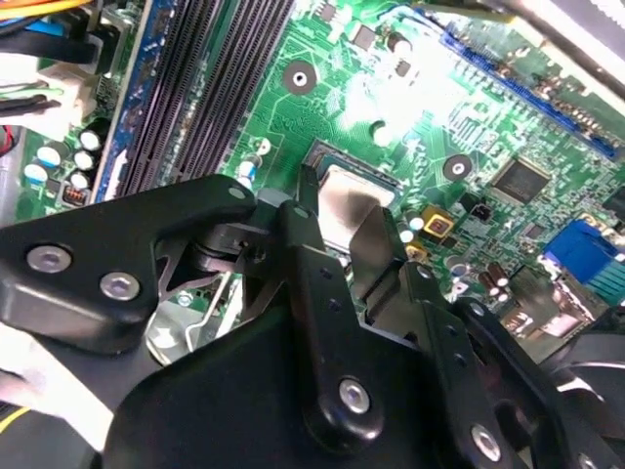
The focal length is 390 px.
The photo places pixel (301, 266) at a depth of 8.9 cm.
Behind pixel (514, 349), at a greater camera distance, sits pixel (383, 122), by 4.0 cm.
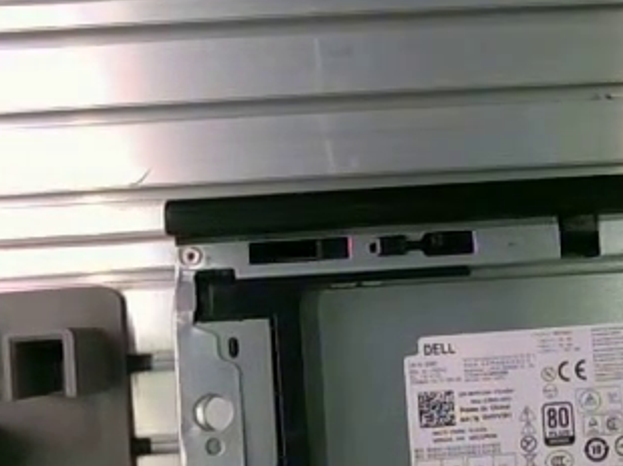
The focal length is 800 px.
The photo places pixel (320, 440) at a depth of 21.7 cm.
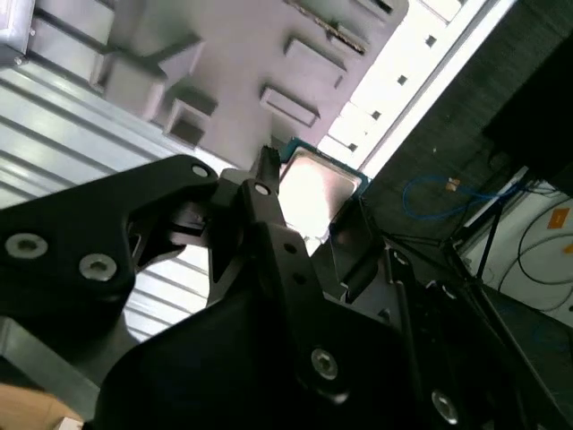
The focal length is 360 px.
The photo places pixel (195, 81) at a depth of 33.1 cm.
